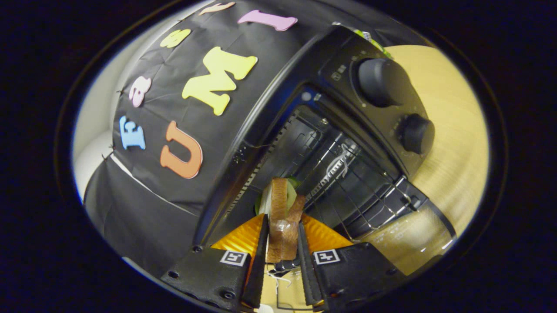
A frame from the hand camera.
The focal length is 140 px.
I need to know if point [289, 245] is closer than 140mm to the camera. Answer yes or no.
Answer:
Yes.
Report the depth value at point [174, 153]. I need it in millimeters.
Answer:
641
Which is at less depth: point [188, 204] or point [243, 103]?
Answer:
point [243, 103]
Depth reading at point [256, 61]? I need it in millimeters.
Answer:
436
